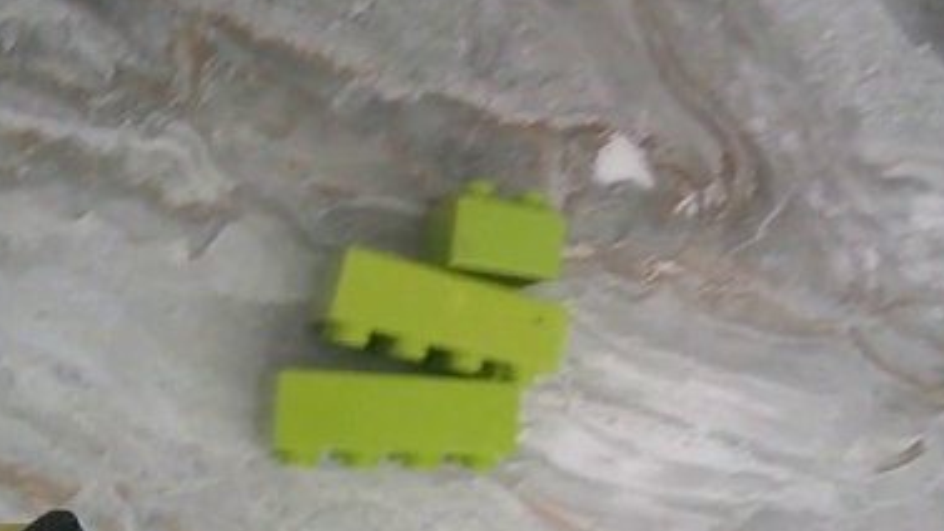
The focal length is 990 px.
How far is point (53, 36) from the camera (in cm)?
25.9
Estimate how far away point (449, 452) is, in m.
0.25
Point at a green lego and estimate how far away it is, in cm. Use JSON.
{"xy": [419, 422], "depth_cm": 25.2}
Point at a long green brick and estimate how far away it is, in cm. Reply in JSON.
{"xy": [401, 309], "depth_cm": 25.5}
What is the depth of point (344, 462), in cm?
25.2
